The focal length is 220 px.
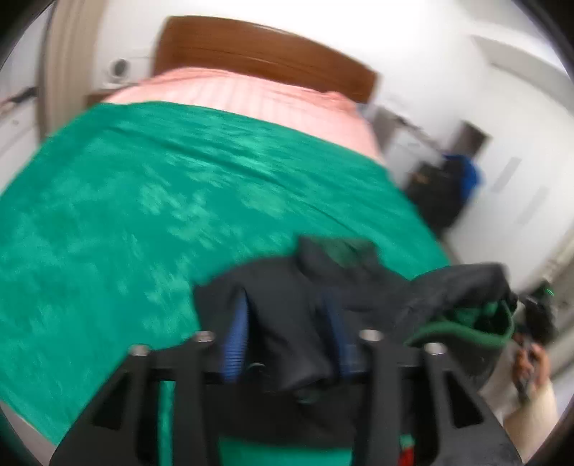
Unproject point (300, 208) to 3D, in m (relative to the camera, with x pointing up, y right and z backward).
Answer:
(0.079, 0.043, -0.594)

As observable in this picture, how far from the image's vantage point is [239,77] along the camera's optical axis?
1265mm

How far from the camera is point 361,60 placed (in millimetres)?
1439

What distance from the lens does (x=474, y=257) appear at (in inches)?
62.91

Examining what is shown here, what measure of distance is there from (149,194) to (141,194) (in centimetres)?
2.1

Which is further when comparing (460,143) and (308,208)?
(460,143)

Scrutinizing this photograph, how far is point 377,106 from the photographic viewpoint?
179.7 cm

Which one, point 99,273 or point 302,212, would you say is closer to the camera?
point 99,273

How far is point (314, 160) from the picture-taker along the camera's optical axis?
2.791 feet

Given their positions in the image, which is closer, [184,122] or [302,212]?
[302,212]

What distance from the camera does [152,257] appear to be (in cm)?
35.0

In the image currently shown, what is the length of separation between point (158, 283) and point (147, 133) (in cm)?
55.6

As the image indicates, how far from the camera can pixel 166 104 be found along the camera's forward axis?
79.0 centimetres

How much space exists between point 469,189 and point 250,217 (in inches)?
79.34

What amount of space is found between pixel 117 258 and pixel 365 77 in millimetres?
2153

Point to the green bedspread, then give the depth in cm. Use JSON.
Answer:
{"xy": [144, 201], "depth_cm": 41.9}

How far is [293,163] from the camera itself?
0.767 metres

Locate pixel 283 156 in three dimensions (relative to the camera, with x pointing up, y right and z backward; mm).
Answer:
(305, -3, -782)
